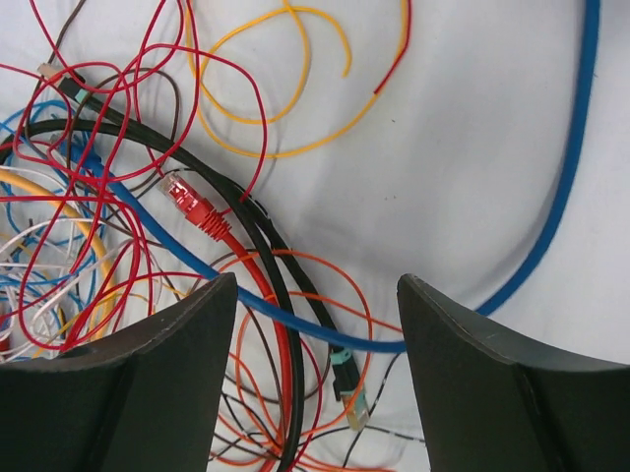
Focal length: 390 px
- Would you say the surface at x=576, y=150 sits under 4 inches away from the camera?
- no
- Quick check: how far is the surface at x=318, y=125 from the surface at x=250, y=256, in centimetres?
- 7.8 centimetres
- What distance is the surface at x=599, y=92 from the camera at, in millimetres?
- 174 millimetres
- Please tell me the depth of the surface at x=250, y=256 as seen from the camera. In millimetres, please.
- 207 millimetres
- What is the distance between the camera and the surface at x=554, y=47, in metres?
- 0.177 metres
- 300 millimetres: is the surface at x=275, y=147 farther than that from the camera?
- no
